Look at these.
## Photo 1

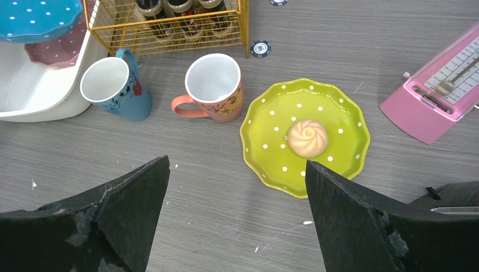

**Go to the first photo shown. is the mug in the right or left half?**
left

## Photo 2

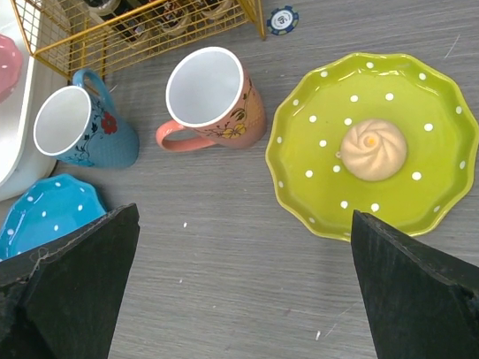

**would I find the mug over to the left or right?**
left

